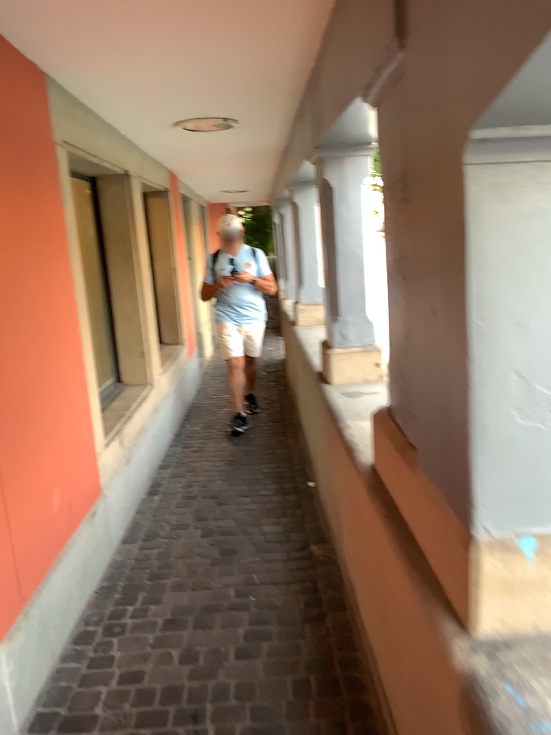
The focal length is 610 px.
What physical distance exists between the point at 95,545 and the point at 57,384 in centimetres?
74

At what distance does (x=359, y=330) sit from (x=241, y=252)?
1927 mm

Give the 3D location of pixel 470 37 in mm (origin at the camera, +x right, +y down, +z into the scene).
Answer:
(276, -467, 872)

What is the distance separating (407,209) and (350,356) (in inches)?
67.4

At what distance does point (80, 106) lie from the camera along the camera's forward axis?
2.88 meters

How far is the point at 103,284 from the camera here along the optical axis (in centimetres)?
393

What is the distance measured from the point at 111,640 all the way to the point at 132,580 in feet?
1.31

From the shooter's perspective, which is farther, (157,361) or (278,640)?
(157,361)

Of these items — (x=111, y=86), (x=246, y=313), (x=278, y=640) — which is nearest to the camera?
(x=278, y=640)

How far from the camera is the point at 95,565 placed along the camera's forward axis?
2.60m

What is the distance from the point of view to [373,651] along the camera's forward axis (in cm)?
189

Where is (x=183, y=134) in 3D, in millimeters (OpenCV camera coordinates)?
(-573, -1419, 3775)

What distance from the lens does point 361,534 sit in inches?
78.7

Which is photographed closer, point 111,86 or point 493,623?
point 493,623

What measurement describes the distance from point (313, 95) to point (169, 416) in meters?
2.49

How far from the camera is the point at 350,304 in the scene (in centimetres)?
302

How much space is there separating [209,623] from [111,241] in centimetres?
251

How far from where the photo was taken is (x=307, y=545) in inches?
113

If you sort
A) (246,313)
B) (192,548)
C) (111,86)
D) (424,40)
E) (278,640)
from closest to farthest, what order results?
(424,40)
(278,640)
(111,86)
(192,548)
(246,313)

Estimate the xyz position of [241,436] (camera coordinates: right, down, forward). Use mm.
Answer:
(-259, 518, 4469)

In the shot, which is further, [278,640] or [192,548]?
[192,548]

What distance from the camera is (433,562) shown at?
4.33ft

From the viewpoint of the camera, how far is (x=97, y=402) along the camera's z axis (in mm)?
2854
